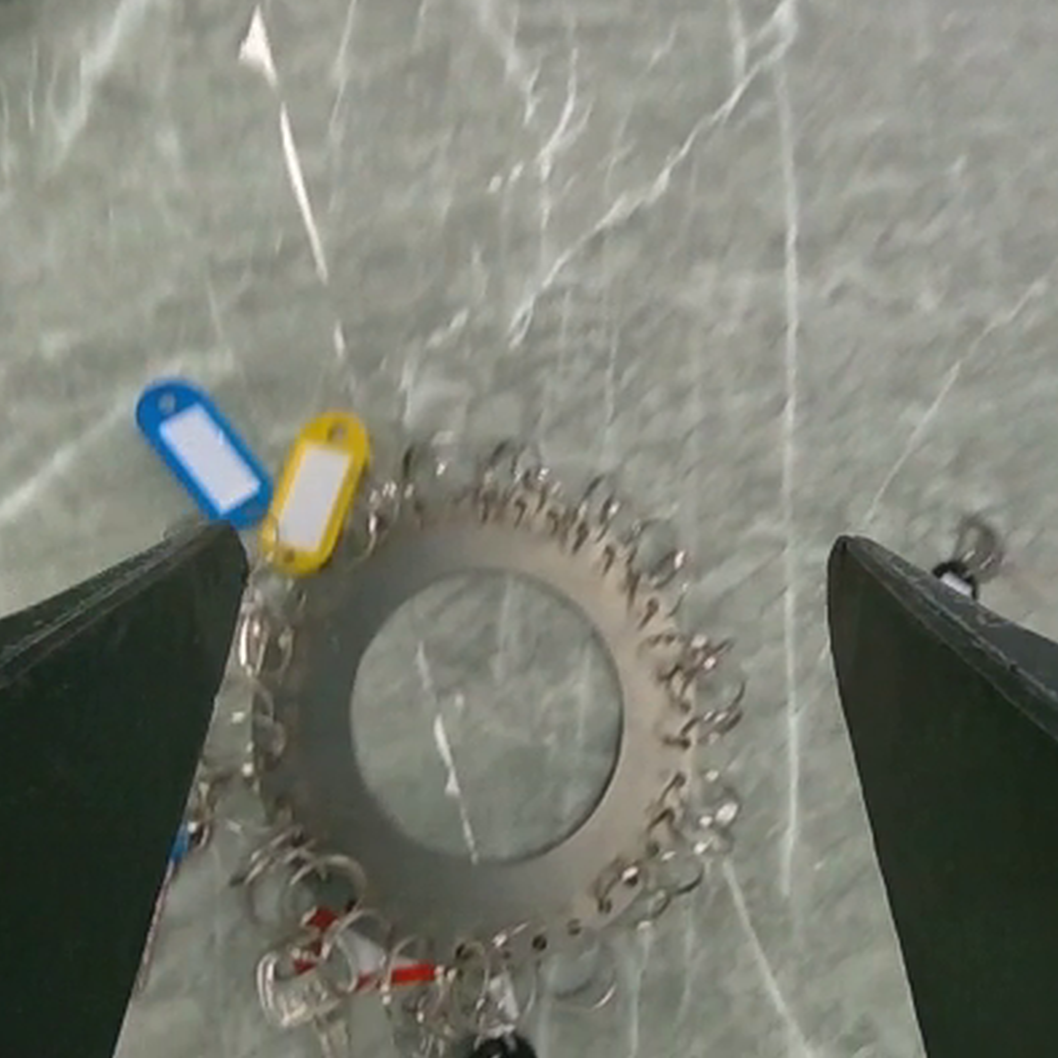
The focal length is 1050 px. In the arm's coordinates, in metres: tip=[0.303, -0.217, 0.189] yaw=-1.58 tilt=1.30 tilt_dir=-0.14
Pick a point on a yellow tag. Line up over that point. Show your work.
Yellow tag: pixel (312, 488)
Going straight down, the gripper lands at: (293, 699)
Gap right in the image ≈ -0.004 m
Gap up in the image ≈ 0.059 m
Image right, in the arm's axes = (cos(yaw), sin(yaw)) = (cos(-1.58), sin(-1.58)) = (-0.009, -1.000)
Image up, in the arm's axes = (-sin(yaw), cos(yaw)) = (1.000, -0.009)
Move = gap right · image right + gap up · image up = -0.004 · (-0.009, -1.000) + 0.059 · (1.000, -0.009) = (0.059, 0.003) m
New position = tip + move = (0.303, -0.217) + (0.059, 0.003) = (0.362, -0.214) m
Length of the move = √(0.059² + 0.003²) = 0.059 m
Already lined up (within 0.02 m)? 0.059 ≥ 0.02, so no
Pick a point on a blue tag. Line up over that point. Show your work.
Blue tag: pixel (202, 448)
Going straight down, the gripper lands at: (293, 699)
Gap right in the image ≈ -0.036 m
Gap up in the image ≈ 0.068 m
Image right, in the arm's axes = (cos(yaw), sin(yaw)) = (cos(-1.58), sin(-1.58)) = (-0.009, -1.000)
Image up, in the arm's axes = (-sin(yaw), cos(yaw)) = (1.000, -0.009)
Move = gap right · image right + gap up · image up = -0.036 · (-0.009, -1.000) + 0.068 · (1.000, -0.009) = (0.068, 0.035) m
New position = tip + move = (0.303, -0.217) + (0.068, 0.035) = (0.371, -0.182) m
Length of the move = √(0.068² + 0.035²) = 0.076 m
Already lined up (within 0.02 m)? 0.076 ≥ 0.02, so no
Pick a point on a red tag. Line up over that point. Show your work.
Red tag: pixel (362, 960)
Going straight down, the gripper lands at: (293, 699)
Gap right in the image ≈ 0.026 m
Gap up in the image ≈ -0.067 m
Image right, in the arm's axes = (cos(yaw), sin(yaw)) = (cos(-1.58), sin(-1.58)) = (-0.009, -1.000)
Image up, in the arm's axes = (-sin(yaw), cos(yaw)) = (1.000, -0.009)
Move = gap right · image right + gap up · image up = 0.026 · (-0.009, -1.000) + (-0.067) · (1.000, -0.009) = (-0.067, -0.025) m
New position = tip + move = (0.303, -0.217) + (-0.067, -0.025) = (0.236, -0.242) m
Length of the move = √((-0.067)² + (-0.025)²) = 0.072 m
Already lined up (within 0.02 m)? 0.072 ≥ 0.02, so no
